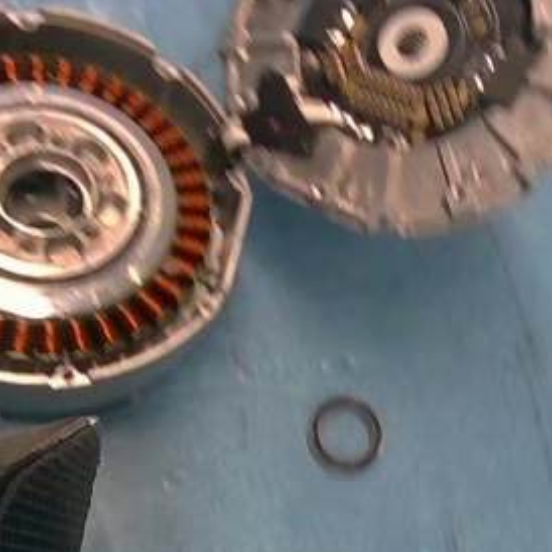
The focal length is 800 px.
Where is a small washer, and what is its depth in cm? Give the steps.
Location: (341, 403)
Endpoints: (345, 395), (345, 472)
Size in the image = 472 - 395 = 77 px
Physical size ≈ 2.1 cm
Distance = focal length × physical size / size in the image = 800 × 2.1 / 77 = 21.8 cm
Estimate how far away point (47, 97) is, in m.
0.18
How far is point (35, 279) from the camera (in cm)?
17.2
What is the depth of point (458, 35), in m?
0.19
